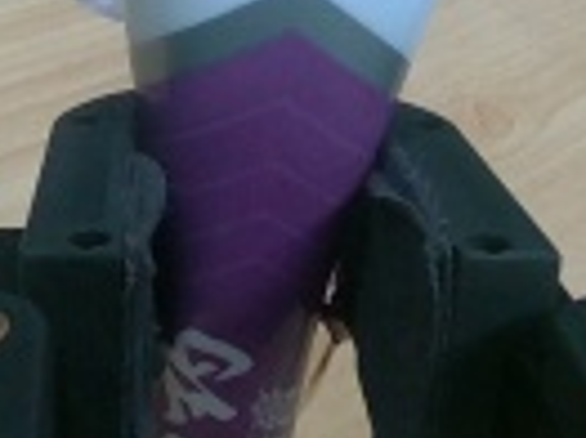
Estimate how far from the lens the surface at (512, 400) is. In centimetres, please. about 8.4 centimetres
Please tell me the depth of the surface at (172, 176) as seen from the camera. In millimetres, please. about 91 millimetres
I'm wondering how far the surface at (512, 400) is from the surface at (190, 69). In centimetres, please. about 3.9 centimetres
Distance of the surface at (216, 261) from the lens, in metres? about 0.092 metres
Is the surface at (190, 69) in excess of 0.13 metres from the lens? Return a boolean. false
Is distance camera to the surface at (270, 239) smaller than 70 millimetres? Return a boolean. false
